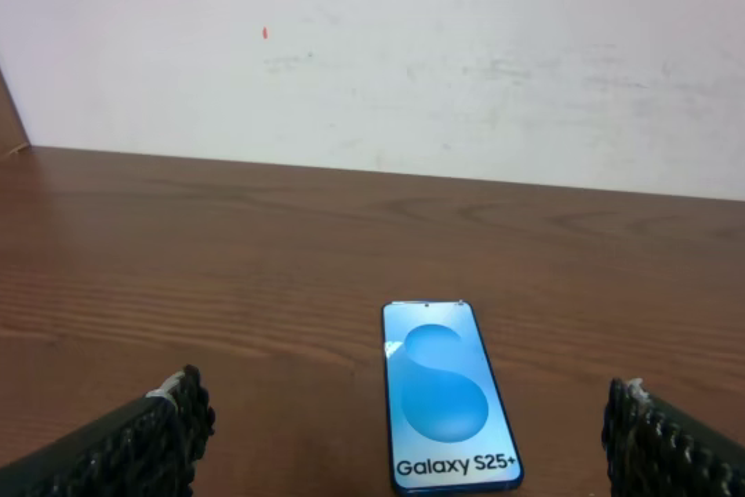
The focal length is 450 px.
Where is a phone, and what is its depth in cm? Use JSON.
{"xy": [454, 454], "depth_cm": 25.7}
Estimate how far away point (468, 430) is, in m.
0.271
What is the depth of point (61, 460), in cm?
6.3
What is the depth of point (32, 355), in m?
0.310
